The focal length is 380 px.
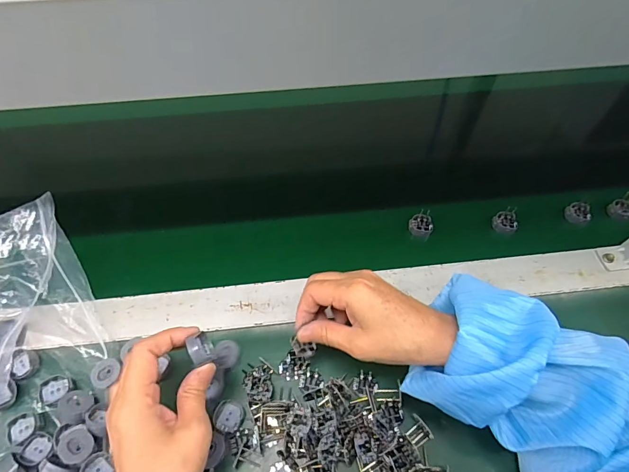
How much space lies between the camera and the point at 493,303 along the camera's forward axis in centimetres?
29.4

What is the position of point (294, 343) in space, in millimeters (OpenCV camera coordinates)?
(-17, 95, 334)

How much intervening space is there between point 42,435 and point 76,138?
129.6cm

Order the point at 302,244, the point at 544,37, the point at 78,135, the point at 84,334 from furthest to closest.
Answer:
the point at 78,135 > the point at 302,244 > the point at 544,37 > the point at 84,334

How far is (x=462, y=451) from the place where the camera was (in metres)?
0.328

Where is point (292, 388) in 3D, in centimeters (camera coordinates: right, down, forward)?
(-2.1, 14.9, 36.9)

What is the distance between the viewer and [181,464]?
25.1 centimetres

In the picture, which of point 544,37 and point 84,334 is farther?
point 544,37

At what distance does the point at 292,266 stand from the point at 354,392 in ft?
2.194

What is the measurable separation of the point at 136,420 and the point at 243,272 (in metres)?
0.773

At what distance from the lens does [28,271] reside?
0.368 m

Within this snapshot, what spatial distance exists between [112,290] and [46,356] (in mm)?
530

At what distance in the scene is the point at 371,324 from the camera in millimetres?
294

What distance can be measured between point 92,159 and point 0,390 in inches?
48.85

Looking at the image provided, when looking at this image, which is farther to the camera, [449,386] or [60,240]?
[60,240]

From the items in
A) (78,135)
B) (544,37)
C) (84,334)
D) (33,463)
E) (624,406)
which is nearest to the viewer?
(624,406)

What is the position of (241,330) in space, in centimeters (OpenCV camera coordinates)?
(-7.7, 10.0, 40.0)

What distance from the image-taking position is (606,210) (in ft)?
1.592

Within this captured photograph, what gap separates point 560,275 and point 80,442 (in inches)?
20.10

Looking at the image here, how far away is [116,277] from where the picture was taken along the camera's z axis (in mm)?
877

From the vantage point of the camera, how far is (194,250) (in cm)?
98.3

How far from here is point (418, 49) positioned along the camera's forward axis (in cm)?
58.0

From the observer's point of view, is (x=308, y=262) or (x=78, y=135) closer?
(x=308, y=262)
